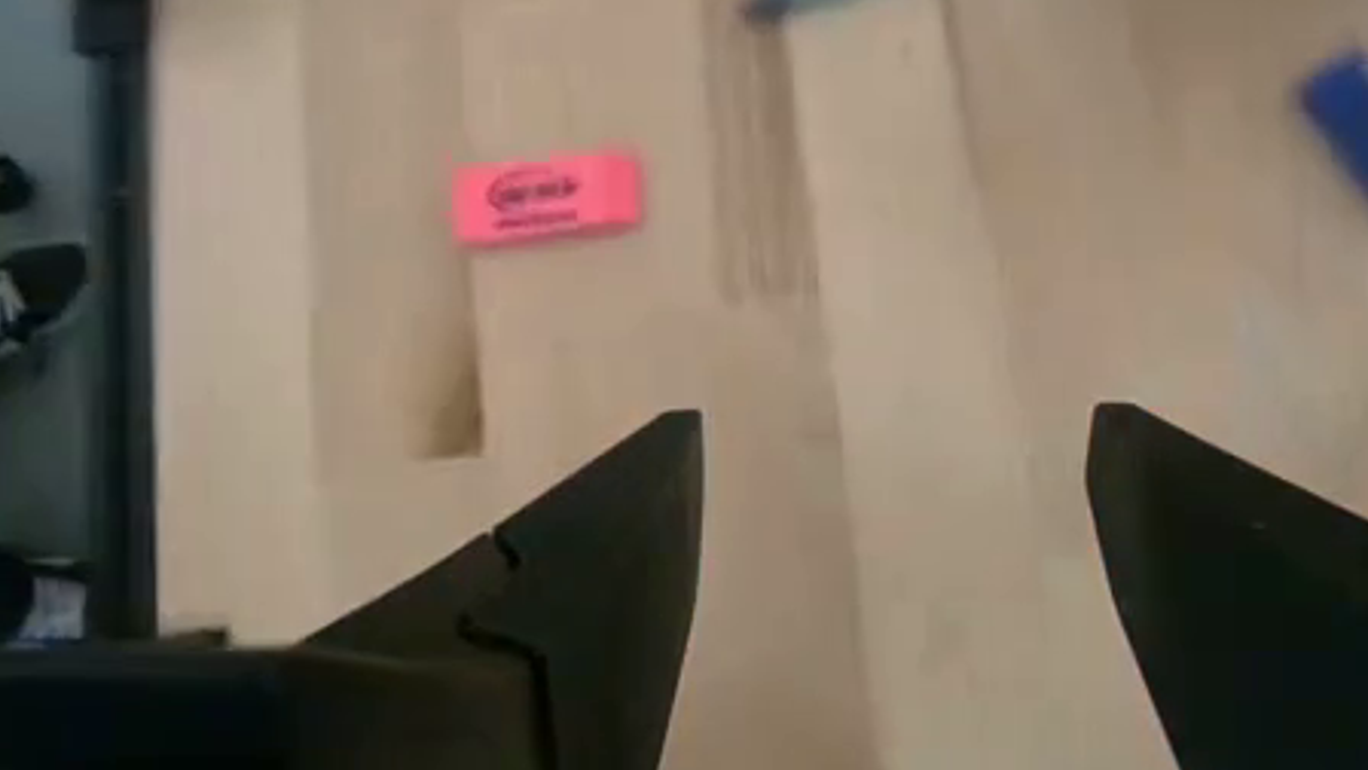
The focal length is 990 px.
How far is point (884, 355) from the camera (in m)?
0.259
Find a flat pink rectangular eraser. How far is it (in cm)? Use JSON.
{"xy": [545, 197], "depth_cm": 26.8}
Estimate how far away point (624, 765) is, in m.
0.076
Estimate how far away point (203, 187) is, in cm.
27.8
